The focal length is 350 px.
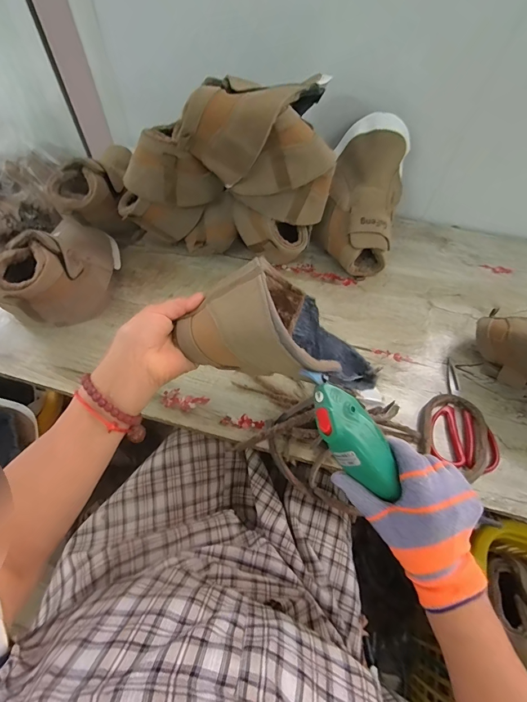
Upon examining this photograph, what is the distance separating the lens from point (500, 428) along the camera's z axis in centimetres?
55.9

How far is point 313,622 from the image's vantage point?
0.391 meters

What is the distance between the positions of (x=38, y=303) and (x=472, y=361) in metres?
0.709

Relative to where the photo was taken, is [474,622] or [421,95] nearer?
[474,622]

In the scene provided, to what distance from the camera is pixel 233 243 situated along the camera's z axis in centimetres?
69.7

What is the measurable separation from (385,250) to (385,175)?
0.135 meters

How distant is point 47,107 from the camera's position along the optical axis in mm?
1010

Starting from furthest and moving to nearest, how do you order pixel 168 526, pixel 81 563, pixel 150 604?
pixel 168 526, pixel 81 563, pixel 150 604

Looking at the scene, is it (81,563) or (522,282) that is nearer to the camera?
(81,563)

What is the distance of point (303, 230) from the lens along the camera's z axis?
24.98 inches

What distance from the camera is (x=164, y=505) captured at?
1.623 feet

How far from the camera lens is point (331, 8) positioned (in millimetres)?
653

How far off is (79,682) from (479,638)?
0.303 metres

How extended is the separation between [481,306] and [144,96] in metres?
0.860

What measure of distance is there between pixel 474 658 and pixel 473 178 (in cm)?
82.8

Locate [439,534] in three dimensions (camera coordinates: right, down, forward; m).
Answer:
(0.147, 0.154, 0.295)

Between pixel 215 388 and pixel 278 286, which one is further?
pixel 215 388

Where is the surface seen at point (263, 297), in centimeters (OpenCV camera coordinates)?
(0.0, -4.9, 32.2)

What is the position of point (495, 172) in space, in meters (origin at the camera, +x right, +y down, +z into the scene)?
(0.487, -0.374, 0.738)

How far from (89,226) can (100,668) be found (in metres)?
0.693

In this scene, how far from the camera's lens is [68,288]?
1.739 ft

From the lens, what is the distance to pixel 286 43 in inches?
27.78

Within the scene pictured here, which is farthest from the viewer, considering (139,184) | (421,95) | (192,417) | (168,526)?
(421,95)
